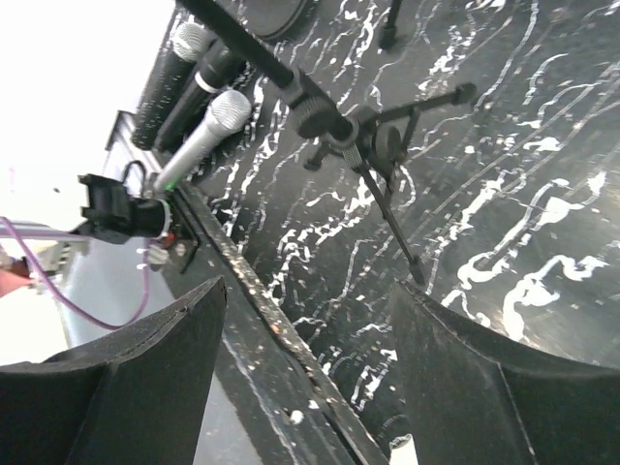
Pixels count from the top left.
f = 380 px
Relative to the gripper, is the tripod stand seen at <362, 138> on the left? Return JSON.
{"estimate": false}
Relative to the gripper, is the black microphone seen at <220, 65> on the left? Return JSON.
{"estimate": true}
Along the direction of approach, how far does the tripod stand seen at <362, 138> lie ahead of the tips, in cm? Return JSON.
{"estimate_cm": 12.3}
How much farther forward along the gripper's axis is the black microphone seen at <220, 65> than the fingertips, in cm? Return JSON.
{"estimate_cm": 40.8}
